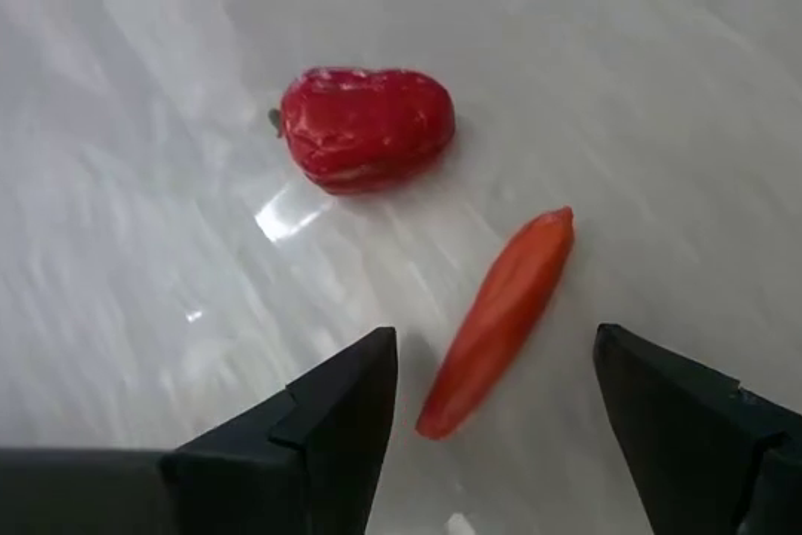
Operator: I'd like the real length of the thin orange carrot stick, please. Measure in cm. No need to be exact. Reply in plain English.
Robot: Measured along its longest side, the thin orange carrot stick is about 6 cm.
Operator: 2.7 cm wide hole, the thin orange carrot stick pass or not
Robot: yep
Operator: I want to know how far the thin orange carrot stick is from the camera. Measure in cm. No need to be exact. Reply in plain English.
Robot: Measured from the camera, the thin orange carrot stick is 10 cm away.
Operator: i need the depth for the red berry
Measure in cm. No need to be exact. Reply in plain English.
Robot: The distance between the camera and the red berry comes out to 10 cm.
